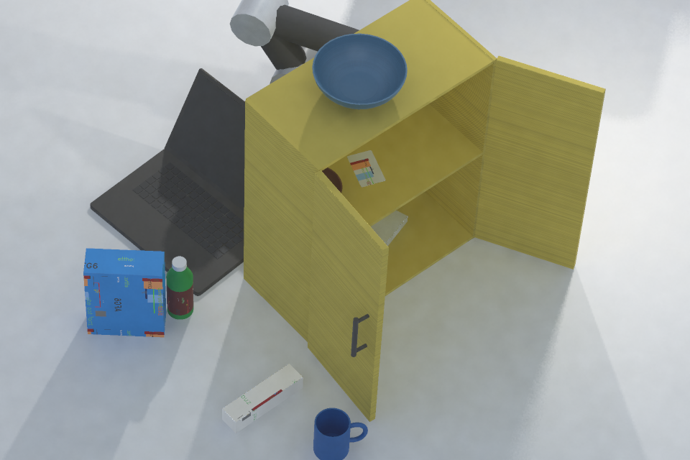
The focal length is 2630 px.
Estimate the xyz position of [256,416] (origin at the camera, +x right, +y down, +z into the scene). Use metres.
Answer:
(-0.179, 0.379, 5.336)

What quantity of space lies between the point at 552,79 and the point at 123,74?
1.160 metres

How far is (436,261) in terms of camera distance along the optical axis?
5.606m

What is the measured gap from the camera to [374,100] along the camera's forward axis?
5117 millimetres

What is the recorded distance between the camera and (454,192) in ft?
18.402

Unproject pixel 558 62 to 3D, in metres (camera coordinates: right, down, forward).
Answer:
(0.484, -0.381, 5.976)

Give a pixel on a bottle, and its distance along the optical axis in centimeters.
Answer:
(180, 290), 541.1 centimeters

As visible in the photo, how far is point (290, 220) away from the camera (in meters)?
5.227

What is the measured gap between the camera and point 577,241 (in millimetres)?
5532

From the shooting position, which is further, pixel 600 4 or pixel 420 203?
pixel 600 4

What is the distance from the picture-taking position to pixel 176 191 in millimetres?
5686

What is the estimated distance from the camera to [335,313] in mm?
5241

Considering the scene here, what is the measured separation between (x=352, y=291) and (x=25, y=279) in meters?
0.811

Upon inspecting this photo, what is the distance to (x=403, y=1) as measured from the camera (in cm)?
607.5

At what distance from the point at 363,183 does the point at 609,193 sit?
0.664m

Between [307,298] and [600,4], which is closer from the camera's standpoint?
[307,298]

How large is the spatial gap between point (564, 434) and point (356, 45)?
0.905m

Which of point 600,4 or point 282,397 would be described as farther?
point 600,4
